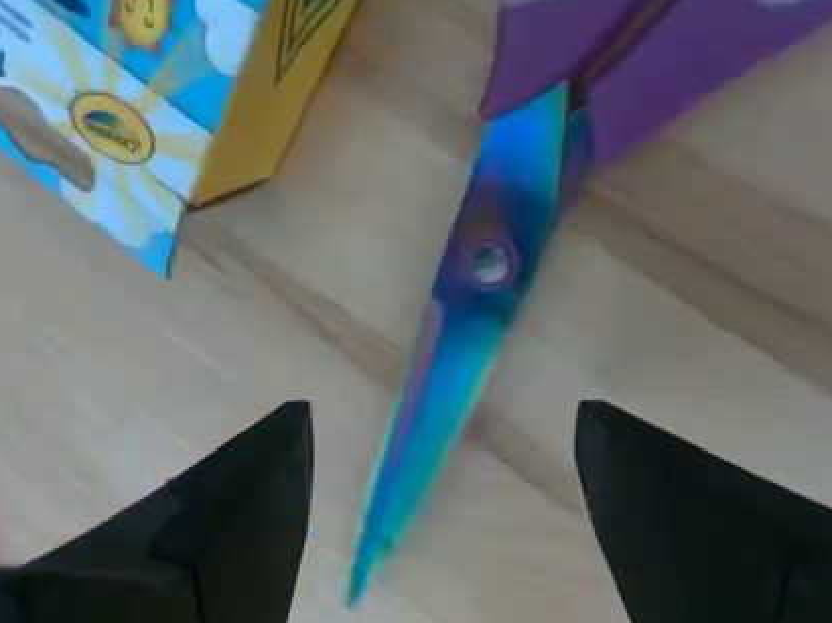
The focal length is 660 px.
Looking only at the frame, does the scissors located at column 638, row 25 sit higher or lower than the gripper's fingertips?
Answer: Higher
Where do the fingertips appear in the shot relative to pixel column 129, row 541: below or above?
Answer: Above
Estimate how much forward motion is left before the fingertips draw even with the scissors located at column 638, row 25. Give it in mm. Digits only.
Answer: 6
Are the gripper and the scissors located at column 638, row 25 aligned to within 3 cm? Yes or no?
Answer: No
